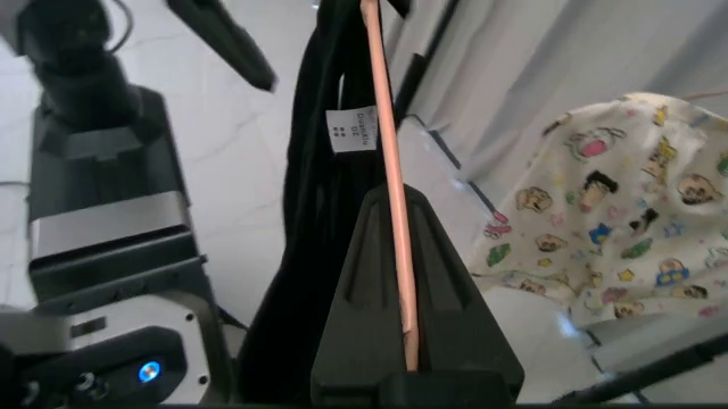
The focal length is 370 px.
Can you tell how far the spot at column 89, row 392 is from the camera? 302 millimetres
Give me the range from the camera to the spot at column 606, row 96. 1213 millimetres
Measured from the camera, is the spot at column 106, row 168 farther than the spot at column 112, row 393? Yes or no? Yes
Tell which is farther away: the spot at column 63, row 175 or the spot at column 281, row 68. The spot at column 281, row 68
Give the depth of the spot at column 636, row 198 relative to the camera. 485 millimetres
